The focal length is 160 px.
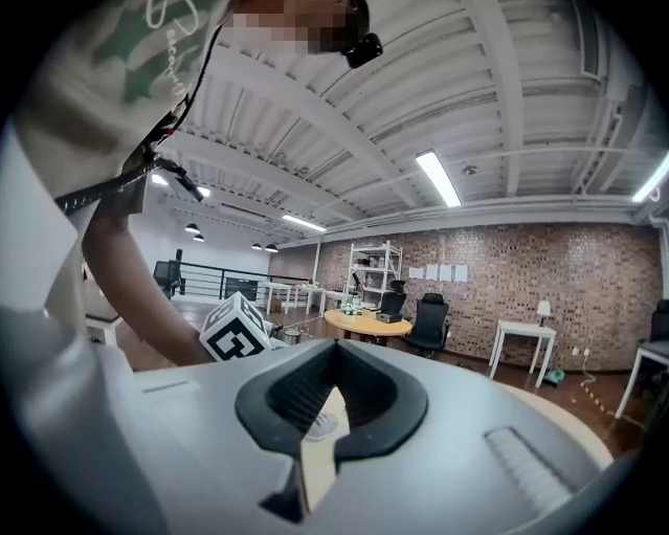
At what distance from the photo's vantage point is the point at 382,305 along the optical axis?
221.0cm

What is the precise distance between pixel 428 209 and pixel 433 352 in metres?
2.544

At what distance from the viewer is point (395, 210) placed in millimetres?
3516

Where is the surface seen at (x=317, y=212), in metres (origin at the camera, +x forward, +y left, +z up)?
(4.149, 0.462, 1.518)

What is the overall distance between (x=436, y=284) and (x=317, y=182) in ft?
9.881

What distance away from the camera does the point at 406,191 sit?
7.672 ft

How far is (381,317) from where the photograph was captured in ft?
5.419

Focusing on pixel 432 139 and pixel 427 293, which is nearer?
pixel 432 139

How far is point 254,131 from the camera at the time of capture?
5.287 feet

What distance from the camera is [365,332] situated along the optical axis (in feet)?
4.266

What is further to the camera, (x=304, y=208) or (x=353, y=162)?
(x=304, y=208)

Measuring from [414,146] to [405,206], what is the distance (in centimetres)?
170.8

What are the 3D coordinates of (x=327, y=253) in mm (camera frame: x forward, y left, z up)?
(5142, 241, 447)

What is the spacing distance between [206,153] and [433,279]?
173.85 inches

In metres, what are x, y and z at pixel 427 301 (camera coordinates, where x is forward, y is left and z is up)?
(2.276, -1.486, -0.545)

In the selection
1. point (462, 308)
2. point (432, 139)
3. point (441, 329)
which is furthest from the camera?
point (462, 308)

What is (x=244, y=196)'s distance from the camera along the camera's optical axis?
3673mm

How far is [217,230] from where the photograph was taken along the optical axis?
15.522 ft

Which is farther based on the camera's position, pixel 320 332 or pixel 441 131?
pixel 320 332

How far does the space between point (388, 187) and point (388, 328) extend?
245.4cm

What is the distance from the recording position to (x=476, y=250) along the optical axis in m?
2.150

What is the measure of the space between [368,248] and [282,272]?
13.962ft

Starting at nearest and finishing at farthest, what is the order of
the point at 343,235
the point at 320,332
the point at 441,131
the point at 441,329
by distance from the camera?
1. the point at 441,131
2. the point at 441,329
3. the point at 320,332
4. the point at 343,235
